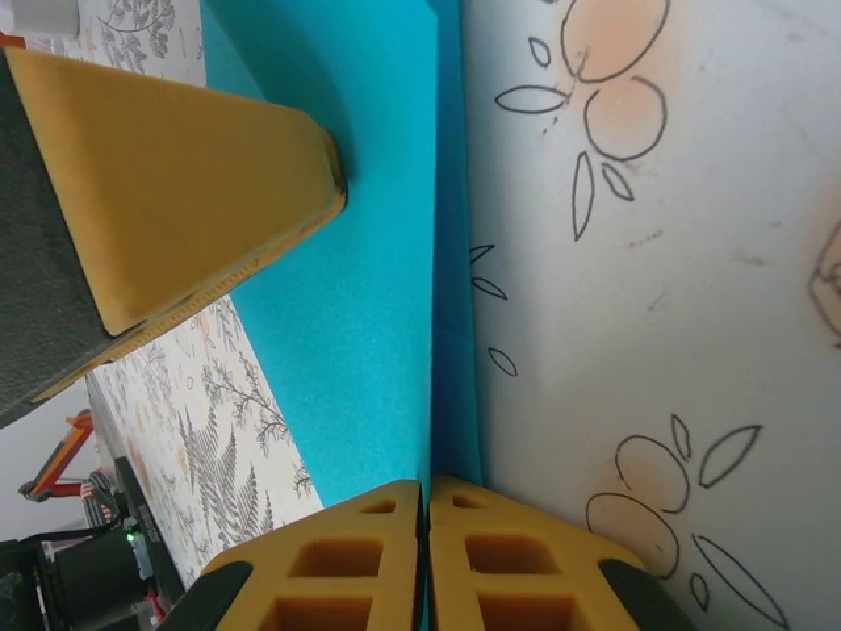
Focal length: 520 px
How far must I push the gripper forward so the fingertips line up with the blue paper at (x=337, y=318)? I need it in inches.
approximately 1.2 inches
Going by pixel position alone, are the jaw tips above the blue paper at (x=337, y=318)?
no
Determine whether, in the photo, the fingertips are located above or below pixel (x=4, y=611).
above
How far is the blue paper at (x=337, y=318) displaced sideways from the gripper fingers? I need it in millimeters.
left: 19 millimeters
